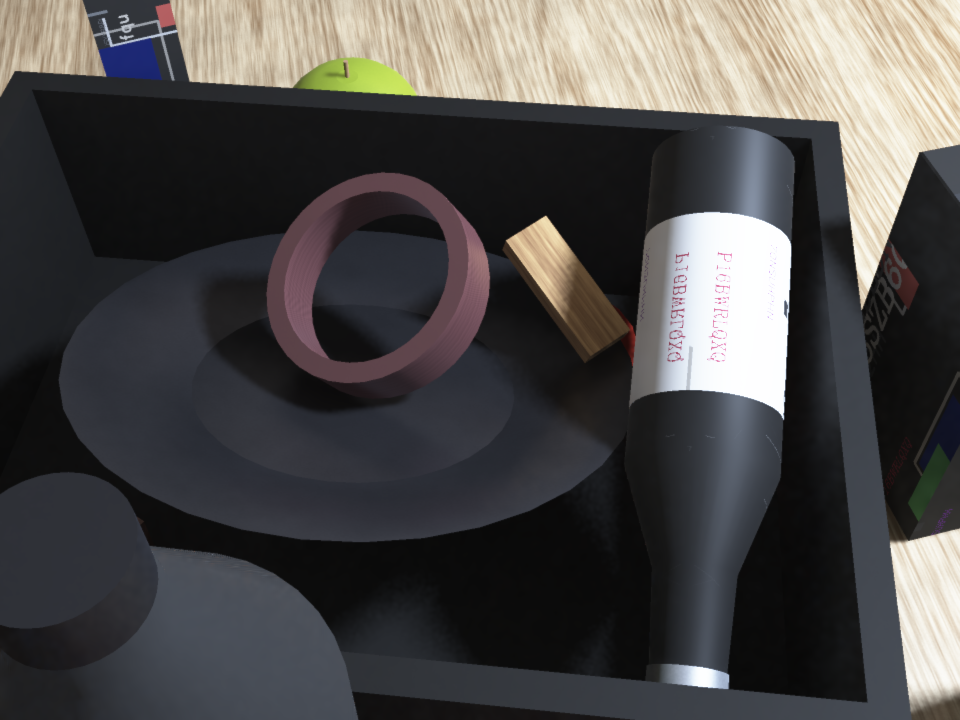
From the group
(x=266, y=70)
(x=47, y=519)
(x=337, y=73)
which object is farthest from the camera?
(x=266, y=70)

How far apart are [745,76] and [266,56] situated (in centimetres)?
31.4

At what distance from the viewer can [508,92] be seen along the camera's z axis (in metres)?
0.76

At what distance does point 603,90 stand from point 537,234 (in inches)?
10.54

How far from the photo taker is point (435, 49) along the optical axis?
791mm

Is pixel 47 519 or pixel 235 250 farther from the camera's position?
pixel 235 250

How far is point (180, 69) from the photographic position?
59.9 centimetres

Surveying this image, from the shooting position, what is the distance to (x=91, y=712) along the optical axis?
212 mm

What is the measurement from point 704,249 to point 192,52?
45.8cm

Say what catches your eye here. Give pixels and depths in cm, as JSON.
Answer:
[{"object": "block", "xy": [565, 289], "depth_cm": 52.2}, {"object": "bottle", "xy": [708, 383], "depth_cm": 44.5}]

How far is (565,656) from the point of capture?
51.6 centimetres

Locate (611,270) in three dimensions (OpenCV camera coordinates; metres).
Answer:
(0.070, -0.048, 0.633)

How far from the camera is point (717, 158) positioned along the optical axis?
1.573 feet

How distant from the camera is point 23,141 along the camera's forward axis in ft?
1.88

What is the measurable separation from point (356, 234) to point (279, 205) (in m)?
0.05

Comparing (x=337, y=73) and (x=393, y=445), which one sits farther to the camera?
(x=337, y=73)

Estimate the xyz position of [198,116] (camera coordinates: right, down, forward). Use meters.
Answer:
(-0.137, -0.119, 0.581)

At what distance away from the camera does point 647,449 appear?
17.63 inches
